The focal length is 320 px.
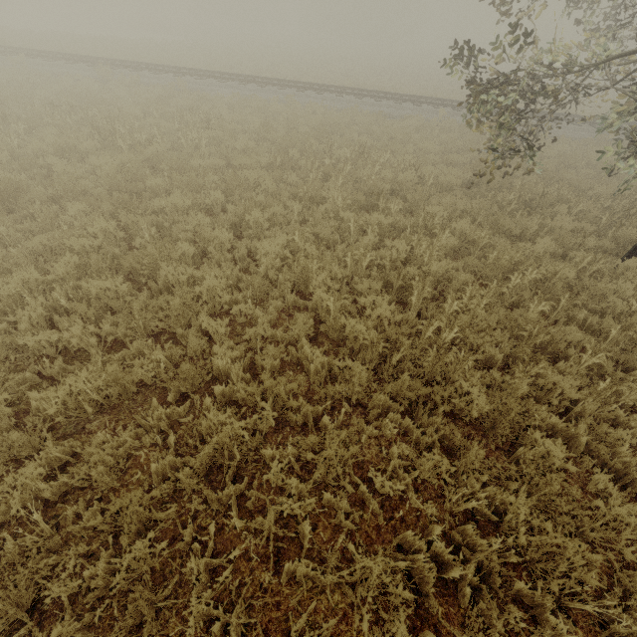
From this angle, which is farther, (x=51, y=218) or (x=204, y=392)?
(x=51, y=218)

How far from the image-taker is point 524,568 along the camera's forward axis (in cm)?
323

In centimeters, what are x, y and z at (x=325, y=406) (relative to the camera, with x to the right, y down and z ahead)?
(10, 117, 425)

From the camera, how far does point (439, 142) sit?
45.2ft

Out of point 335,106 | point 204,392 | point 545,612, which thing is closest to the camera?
point 545,612

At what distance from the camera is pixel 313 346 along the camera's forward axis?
5.14 m

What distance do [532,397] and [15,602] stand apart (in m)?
6.05

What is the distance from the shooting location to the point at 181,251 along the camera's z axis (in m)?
6.04

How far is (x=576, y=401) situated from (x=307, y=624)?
14.7 feet

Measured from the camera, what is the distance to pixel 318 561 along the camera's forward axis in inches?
123

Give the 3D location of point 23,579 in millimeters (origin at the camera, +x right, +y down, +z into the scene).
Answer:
(-2515, 2227, 2715)

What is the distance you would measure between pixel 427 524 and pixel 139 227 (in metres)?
7.00

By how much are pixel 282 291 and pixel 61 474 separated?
3915 mm

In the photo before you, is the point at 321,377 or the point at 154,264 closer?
the point at 321,377

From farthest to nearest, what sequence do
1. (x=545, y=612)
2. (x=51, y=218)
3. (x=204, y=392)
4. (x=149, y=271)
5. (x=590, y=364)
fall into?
(x=51, y=218)
(x=149, y=271)
(x=590, y=364)
(x=204, y=392)
(x=545, y=612)

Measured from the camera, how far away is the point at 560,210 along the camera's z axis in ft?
28.9

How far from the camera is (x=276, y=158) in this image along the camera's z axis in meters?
9.61

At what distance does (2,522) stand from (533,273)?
8404 mm

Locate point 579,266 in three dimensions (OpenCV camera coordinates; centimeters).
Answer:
(559, -112, 681)

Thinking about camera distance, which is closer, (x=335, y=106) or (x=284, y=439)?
(x=284, y=439)

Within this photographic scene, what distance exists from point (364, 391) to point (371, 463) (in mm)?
884
